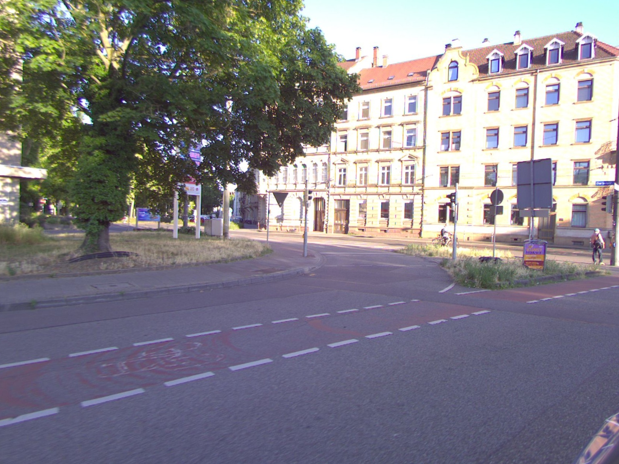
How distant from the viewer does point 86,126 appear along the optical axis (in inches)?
450

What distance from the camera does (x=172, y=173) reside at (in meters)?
17.7

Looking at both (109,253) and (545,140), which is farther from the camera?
(545,140)

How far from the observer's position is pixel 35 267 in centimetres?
940

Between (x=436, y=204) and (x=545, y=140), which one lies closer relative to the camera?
(x=545, y=140)

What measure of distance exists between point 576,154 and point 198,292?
3603 cm

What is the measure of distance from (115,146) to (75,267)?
3.59 metres

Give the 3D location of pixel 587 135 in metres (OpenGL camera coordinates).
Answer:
(23.62, 7.95, -33.14)

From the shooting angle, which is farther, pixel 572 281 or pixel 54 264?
pixel 572 281

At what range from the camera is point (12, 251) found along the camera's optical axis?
1177 centimetres

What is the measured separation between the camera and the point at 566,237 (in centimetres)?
3363

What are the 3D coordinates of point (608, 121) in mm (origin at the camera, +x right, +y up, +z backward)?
(24668, 8771, -32157)

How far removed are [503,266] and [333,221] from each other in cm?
3384

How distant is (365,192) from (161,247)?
30826 millimetres

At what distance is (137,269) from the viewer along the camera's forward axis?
419 inches

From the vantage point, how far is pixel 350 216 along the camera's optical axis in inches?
1734

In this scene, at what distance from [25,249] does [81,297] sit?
6.57 metres

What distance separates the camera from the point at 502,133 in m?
36.1

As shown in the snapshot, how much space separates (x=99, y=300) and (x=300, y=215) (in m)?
40.4

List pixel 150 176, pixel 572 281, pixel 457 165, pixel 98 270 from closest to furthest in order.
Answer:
pixel 98 270 < pixel 572 281 < pixel 150 176 < pixel 457 165

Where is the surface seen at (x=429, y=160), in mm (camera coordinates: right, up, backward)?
(12233, 7049, -39424)

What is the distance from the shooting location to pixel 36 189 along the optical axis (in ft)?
110

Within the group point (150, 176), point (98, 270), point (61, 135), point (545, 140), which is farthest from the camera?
point (545, 140)
